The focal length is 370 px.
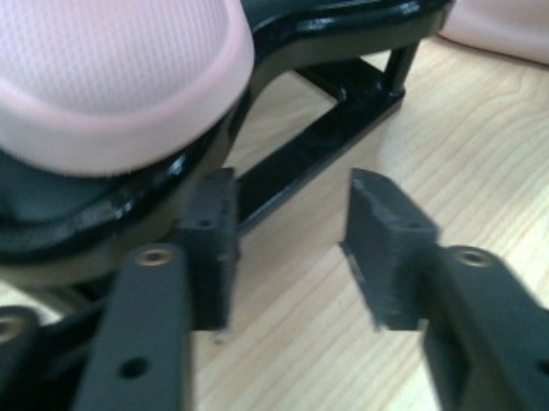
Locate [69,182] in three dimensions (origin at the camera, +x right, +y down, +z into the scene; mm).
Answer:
(-61, -7, 109)

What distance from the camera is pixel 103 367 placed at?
0.051 metres

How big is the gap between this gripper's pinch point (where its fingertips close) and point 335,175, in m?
0.145

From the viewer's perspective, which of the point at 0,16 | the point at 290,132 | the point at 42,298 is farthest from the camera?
the point at 290,132

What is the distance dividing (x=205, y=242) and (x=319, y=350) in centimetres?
13.6

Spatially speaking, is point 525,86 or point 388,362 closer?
point 388,362

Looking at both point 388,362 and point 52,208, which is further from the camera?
point 388,362

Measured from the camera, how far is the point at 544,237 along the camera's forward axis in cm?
23.1

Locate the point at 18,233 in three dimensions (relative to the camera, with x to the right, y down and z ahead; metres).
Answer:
(-0.073, 0.008, 0.104)

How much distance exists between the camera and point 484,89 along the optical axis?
11.87 inches

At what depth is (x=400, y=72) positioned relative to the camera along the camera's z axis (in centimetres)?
26.1

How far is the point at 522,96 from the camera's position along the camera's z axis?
299mm

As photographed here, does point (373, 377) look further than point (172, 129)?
Yes

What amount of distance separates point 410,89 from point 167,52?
0.248 metres

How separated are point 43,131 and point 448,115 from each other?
275 mm

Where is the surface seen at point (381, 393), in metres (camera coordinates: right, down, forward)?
(0.053, 0.092, 0.182)

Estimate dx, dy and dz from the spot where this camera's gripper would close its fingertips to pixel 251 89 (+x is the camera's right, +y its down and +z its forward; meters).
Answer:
(-0.017, -0.047, 0.034)

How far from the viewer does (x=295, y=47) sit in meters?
0.156

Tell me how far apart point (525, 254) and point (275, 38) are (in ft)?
0.637

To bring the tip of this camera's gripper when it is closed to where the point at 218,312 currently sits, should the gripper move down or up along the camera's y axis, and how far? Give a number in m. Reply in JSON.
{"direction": "down", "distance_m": 0.022}

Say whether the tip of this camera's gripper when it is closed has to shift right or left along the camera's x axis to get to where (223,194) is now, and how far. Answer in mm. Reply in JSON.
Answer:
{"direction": "left", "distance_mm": 21}

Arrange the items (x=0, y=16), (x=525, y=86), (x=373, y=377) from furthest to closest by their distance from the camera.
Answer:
(x=525, y=86)
(x=373, y=377)
(x=0, y=16)

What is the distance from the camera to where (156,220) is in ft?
0.386

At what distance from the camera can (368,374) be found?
187 millimetres

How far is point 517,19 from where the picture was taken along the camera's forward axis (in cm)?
29.8

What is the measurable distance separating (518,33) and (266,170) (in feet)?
0.805

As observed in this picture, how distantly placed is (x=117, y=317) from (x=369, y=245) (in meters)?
0.060
